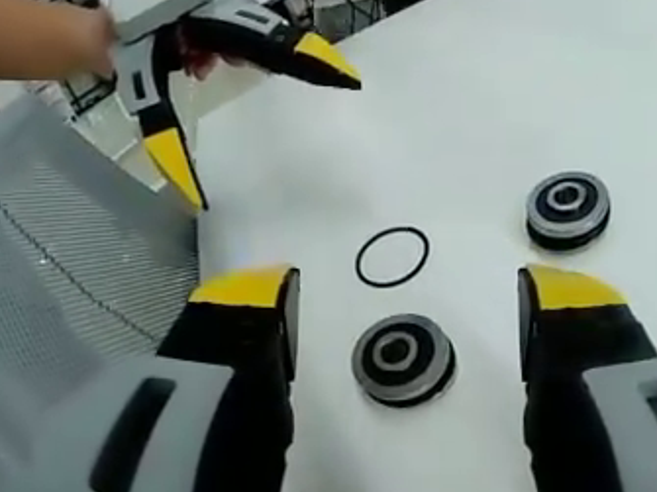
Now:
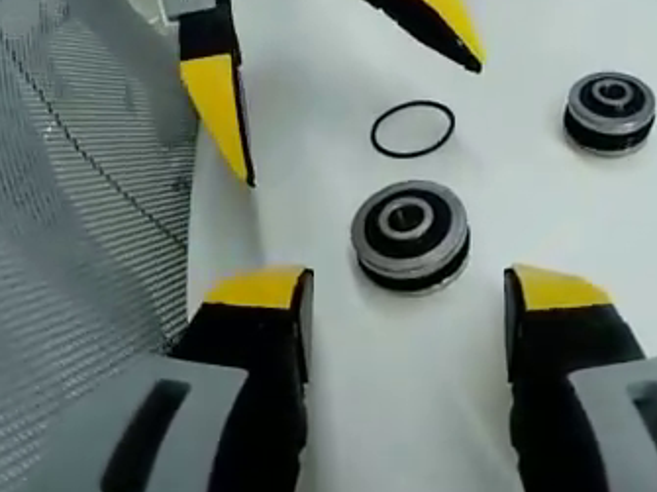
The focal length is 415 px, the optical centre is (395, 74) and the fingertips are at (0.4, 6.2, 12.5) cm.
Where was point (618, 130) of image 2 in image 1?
[577, 231]
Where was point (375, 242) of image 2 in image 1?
[373, 373]
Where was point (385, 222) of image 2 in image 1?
[378, 356]
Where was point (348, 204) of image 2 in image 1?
[345, 336]
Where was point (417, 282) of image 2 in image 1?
[415, 399]
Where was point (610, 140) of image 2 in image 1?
[571, 241]
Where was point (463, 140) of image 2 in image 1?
[438, 259]
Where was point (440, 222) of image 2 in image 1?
[424, 350]
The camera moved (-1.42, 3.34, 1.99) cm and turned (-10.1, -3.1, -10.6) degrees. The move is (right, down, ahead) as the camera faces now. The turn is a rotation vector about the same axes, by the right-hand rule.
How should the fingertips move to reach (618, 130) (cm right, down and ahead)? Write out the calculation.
In image 1: (577, 231)
Lens distortion: too large to triangulate
Depth by eye ≈ 15.4 cm
Right of the camera ≈ 9.3 cm
Down from the camera ≈ 2.3 cm
From the fingertips = (right, down, depth) - fingertips = (9.3, 2.3, 15.4) - (0.4, 6.2, 12.5) = (8.9, -3.9, 2.9) cm
Between the fingers? no
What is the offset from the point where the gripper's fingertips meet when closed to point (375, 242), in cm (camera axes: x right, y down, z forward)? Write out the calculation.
In image 1: (373, 373)
Lens distortion: too large to triangulate
Depth by eye ≈ 13.3 cm
Right of the camera ≈ -0.7 cm
Down from the camera ≈ 5.7 cm
From the fingertips = (right, down, depth) - fingertips = (-0.7, 5.7, 13.3) - (0.4, 6.2, 12.5) = (-1.1, -0.5, 0.8) cm
Between the fingers? maybe
